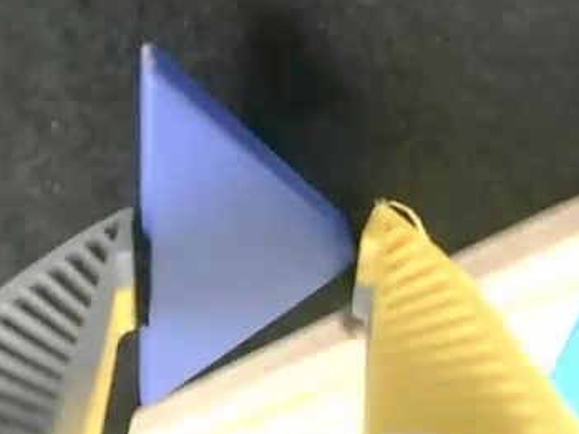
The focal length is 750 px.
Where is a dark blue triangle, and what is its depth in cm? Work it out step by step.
Pixel: (208, 166)
Edges: (136, 225), (347, 225)
Size in the image = 347 − 136 = 211 px
True size ≈ 3.7 cm
Distance from the camera = focal length × true size / size in the image = 750 × 3.7 / 211 = 13.2 cm
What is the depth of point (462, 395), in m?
0.087
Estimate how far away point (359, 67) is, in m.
0.119
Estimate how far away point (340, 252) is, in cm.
13.2
